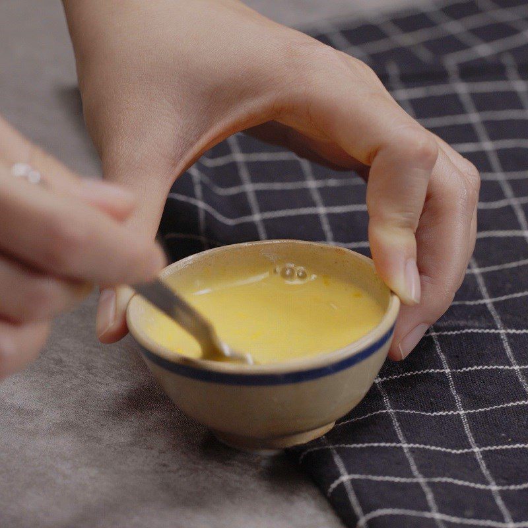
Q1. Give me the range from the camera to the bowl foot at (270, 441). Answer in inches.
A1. 15.2

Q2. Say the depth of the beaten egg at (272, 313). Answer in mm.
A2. 405

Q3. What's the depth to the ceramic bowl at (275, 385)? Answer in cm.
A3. 35.3

